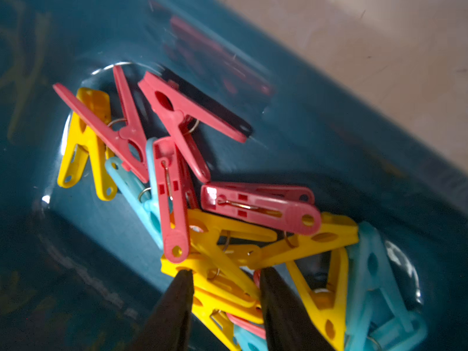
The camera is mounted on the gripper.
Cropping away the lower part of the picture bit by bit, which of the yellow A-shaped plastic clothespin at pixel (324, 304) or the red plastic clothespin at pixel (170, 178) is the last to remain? the red plastic clothespin
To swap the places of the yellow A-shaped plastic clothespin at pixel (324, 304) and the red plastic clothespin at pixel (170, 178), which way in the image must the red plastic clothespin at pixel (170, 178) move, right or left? right
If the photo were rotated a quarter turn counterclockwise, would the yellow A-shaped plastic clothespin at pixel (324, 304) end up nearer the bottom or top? top
